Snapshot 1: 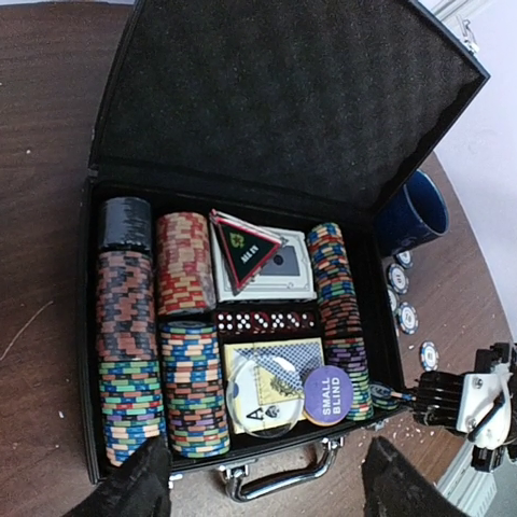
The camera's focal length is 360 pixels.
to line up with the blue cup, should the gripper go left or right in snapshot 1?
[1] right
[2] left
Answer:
[1]
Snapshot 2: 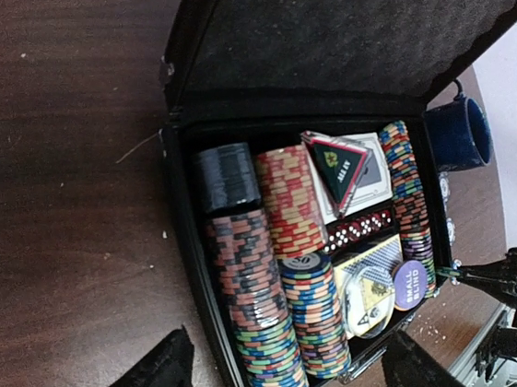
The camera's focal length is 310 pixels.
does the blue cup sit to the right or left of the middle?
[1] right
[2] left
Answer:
[1]
